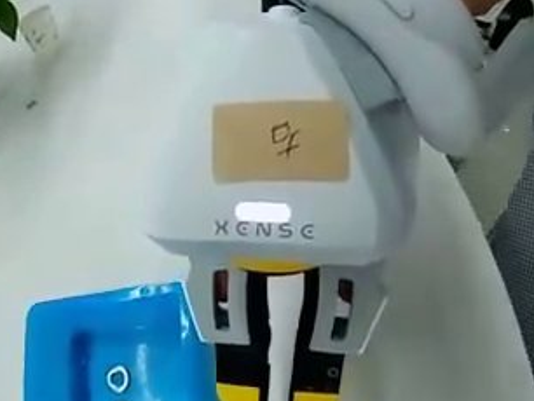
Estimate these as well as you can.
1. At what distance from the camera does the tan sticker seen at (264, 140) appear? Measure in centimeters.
around 7 centimeters
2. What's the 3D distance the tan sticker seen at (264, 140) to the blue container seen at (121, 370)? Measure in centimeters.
around 23 centimeters
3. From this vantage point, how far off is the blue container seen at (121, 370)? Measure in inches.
around 10 inches
